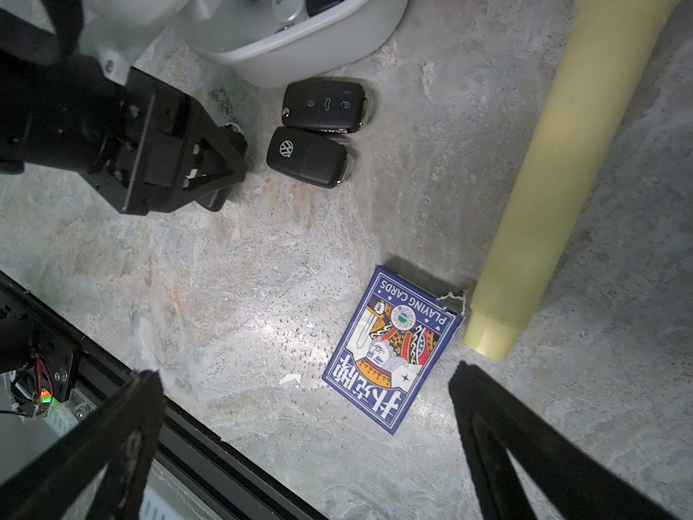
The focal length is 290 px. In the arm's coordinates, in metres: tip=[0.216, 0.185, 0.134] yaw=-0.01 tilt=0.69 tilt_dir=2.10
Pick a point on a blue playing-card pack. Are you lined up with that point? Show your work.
Blue playing-card pack: at (401, 329)
Where the gripper would land if it went straight down: (371, 357)
Offset right in the image ~ 0.020 m
Offset up in the image ~ 0.019 m
Image right, in the arm's axes = (cos(yaw), sin(yaw)) = (cos(-0.01), sin(-0.01)) = (1.000, -0.010)
Image up, in the arm's axes = (-sin(yaw), cos(yaw)) = (0.010, 1.000)
Move = offset right * image right + offset up * image up = 0.020 * (1.000, -0.010) + 0.019 * (0.010, 1.000) = (0.020, 0.019) m
Target = tip + move = (0.216, 0.185) + (0.020, 0.019) = (0.236, 0.204) m
Distance to move = sqrt(0.020**2 + 0.019**2) = 0.028 m
Lined up (within 0.02 m)? 0.028 >= 0.02, so no
